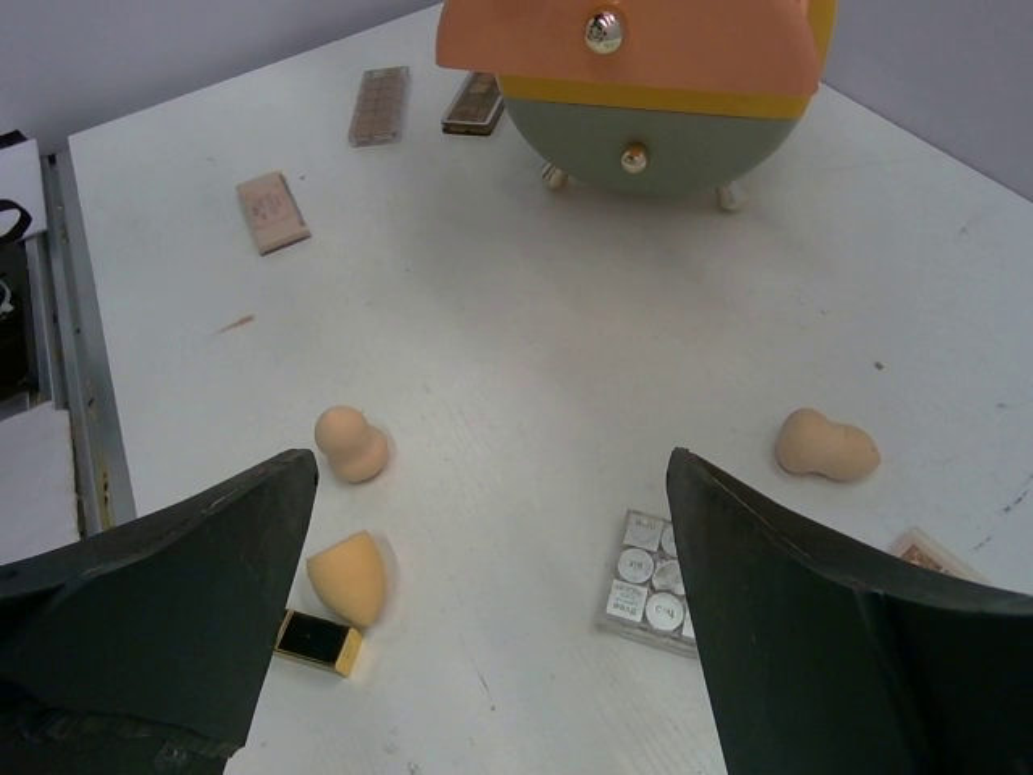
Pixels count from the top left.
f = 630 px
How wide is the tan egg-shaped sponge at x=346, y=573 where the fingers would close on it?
about 37mm
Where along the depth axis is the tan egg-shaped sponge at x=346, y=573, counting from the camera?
about 343mm
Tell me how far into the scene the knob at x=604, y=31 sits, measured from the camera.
about 315mm
